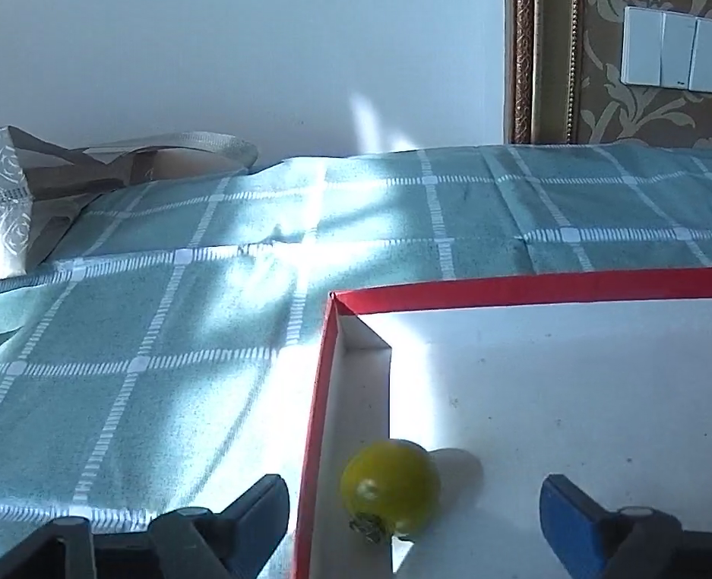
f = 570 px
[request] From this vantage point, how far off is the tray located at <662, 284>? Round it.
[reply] Approximately 27 centimetres.
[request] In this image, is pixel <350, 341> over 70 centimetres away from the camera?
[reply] No.
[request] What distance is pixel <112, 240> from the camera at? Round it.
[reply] Approximately 43 centimetres.
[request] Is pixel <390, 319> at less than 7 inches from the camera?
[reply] No.
